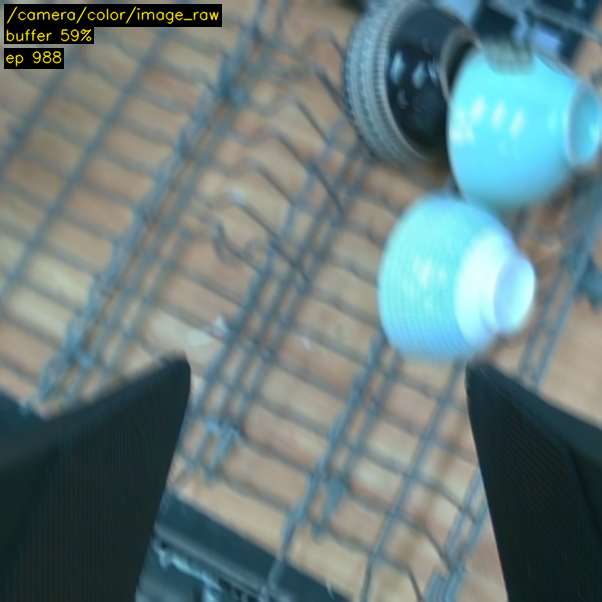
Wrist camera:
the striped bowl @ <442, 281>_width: 3.8 inches.
